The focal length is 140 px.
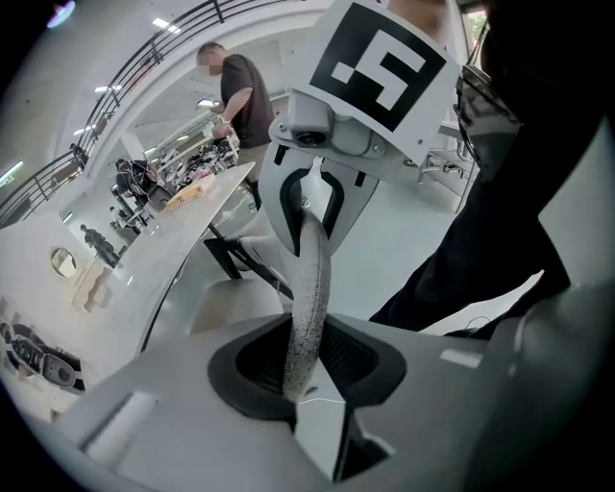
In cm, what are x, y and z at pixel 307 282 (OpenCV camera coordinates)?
(0.3, 3.1, 10.9)

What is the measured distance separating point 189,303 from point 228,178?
1.272 m

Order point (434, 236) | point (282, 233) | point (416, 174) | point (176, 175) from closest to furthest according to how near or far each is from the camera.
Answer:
point (282, 233)
point (434, 236)
point (416, 174)
point (176, 175)

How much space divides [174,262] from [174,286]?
169.9 centimetres

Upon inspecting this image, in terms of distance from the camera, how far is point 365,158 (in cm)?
10.0

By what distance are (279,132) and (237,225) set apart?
6.055 feet

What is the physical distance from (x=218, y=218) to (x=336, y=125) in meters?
2.382

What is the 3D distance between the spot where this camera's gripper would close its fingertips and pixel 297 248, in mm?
67

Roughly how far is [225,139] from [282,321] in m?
3.166

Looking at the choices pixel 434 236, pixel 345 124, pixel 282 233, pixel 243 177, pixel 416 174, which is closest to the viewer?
pixel 345 124

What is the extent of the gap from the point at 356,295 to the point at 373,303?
113 mm

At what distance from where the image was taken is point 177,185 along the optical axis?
2.394 m

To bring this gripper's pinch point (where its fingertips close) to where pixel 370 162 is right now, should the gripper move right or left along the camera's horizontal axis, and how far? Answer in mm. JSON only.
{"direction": "right", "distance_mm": 46}

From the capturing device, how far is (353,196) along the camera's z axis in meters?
0.118

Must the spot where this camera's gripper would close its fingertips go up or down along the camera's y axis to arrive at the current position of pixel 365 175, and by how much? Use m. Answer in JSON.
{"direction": "up", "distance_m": 0.110}

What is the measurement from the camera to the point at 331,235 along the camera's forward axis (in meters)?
0.142

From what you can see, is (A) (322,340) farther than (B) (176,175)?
No

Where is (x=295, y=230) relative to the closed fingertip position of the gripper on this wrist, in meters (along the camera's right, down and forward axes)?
(-0.016, -0.066, 0.035)

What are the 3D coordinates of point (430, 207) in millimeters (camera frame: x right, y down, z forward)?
(1263, -358, 1153)

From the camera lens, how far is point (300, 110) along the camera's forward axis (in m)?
0.072

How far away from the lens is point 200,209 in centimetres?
44.1

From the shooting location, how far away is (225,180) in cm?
62.3

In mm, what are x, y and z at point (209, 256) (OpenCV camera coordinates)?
(-1126, 158, 1539)

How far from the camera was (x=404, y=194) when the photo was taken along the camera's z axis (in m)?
1.379

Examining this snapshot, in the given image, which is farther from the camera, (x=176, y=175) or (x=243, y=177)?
(x=176, y=175)

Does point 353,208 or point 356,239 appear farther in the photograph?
point 356,239

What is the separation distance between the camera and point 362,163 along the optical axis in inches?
4.03
